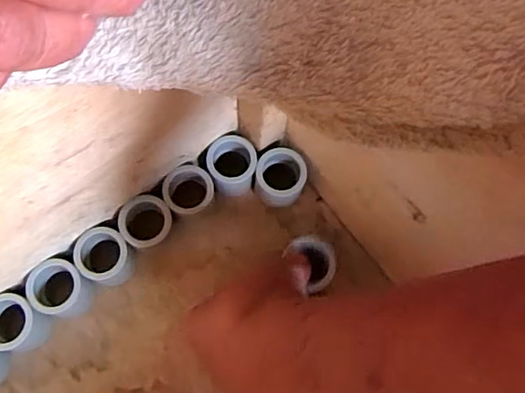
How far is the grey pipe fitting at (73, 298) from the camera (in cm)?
33.1
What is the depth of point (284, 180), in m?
0.336
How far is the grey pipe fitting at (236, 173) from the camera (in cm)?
35.4
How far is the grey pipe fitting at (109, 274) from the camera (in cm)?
33.6
